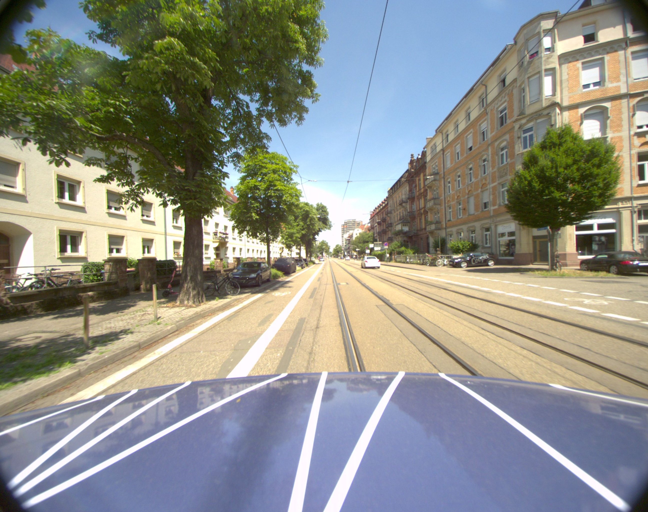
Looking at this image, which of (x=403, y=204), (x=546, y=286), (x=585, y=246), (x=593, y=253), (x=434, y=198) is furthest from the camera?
(x=403, y=204)

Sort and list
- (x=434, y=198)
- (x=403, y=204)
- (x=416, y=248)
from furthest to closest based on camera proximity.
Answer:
(x=403, y=204), (x=416, y=248), (x=434, y=198)

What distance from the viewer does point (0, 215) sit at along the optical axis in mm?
10192

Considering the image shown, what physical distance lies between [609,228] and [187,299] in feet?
98.0

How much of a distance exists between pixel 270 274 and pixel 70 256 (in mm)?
11254

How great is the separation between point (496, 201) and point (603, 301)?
65.3 feet

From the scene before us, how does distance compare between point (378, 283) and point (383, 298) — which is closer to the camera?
point (383, 298)

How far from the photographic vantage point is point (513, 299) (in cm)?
755

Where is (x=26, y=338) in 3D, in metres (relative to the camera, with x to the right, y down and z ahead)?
(-6.59, 1.76, 5.01)

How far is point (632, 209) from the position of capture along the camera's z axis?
16.7 meters

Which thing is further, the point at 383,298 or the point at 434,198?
the point at 434,198

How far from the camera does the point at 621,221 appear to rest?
55.4 ft

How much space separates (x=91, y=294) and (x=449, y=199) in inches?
1455

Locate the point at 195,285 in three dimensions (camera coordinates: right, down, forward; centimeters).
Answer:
(-405, 83, 708)

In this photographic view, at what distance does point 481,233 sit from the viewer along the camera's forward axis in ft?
84.8

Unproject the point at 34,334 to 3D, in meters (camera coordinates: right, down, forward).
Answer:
(-6.71, 1.75, 5.26)

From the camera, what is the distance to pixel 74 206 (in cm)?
1317

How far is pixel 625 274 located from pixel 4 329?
90.1 feet

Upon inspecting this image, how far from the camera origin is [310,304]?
315 inches

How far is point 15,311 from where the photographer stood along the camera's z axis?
6.22m

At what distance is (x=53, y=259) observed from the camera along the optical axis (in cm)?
1208

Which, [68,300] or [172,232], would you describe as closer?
[68,300]

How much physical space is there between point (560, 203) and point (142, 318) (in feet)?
68.5
